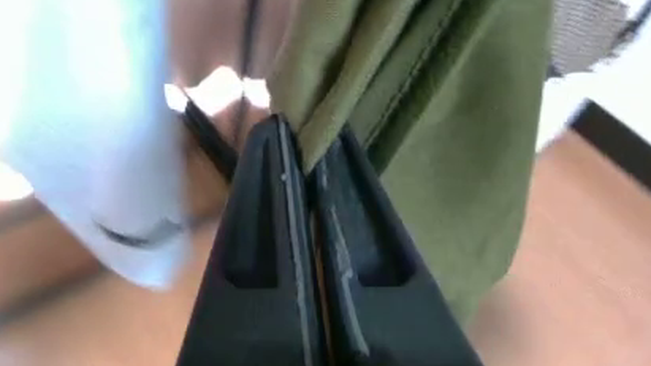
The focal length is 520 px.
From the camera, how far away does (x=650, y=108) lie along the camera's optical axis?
1199 millimetres

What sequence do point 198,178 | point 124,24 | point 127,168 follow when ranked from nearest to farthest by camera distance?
point 124,24, point 127,168, point 198,178

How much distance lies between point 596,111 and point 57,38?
4.033 ft

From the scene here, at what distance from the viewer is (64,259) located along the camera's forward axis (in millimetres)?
801

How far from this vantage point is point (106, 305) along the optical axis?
2.544 ft

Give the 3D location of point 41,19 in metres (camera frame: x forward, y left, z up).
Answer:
(0.351, 0.208, 0.120)

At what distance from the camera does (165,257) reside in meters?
0.55

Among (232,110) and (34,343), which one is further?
(232,110)

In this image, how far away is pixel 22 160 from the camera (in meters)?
0.51

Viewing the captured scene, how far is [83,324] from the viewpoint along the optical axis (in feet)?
2.46

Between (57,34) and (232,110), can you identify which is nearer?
(57,34)

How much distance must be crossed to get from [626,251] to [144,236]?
95.1cm

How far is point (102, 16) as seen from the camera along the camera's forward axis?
0.33 meters

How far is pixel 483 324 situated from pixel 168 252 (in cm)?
58.9

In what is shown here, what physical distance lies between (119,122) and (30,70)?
89mm

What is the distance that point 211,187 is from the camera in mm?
952

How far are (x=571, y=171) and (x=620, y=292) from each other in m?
0.28

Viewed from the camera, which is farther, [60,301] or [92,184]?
[60,301]

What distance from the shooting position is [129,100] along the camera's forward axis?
0.39m

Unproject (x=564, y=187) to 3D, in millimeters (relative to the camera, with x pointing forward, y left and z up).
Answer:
(1155, -494, -7)

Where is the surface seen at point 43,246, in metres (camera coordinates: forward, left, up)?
(0.806, 0.463, -0.105)

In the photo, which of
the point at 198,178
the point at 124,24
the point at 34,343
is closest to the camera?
the point at 124,24

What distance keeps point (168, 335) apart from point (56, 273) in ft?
0.68
